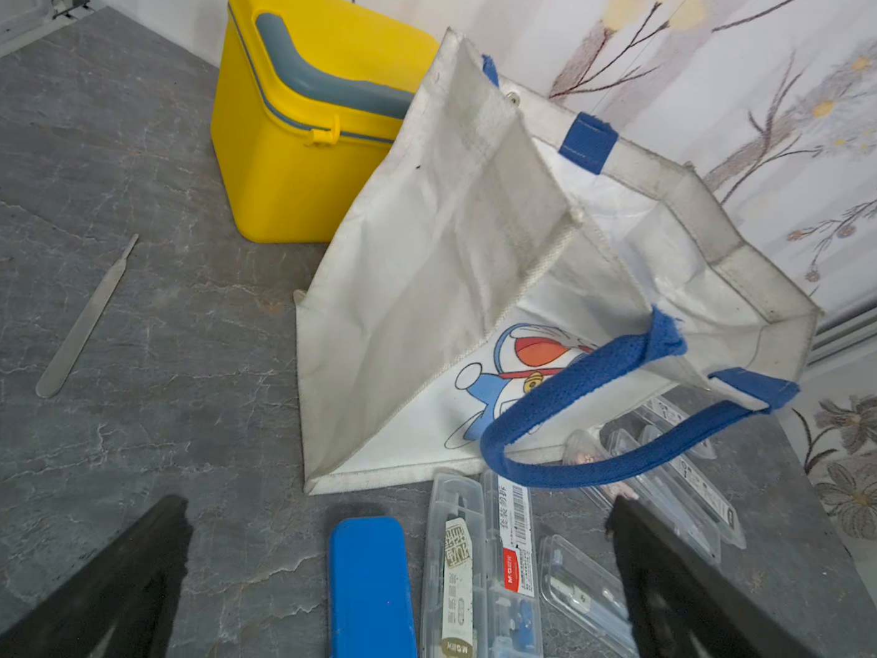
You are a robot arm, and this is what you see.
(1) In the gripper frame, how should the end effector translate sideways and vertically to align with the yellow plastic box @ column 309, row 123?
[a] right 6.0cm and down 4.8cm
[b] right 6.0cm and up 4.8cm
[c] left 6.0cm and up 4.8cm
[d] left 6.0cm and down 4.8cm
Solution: c
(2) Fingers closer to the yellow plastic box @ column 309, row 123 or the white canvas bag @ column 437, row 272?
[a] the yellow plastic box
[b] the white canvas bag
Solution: b
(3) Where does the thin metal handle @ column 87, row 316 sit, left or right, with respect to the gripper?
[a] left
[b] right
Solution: a
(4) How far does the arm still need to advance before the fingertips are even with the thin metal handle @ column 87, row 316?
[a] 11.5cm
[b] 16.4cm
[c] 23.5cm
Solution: b
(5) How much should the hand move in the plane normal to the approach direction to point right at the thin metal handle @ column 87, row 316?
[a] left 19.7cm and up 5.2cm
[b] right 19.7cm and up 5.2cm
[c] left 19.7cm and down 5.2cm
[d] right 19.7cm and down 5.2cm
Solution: c
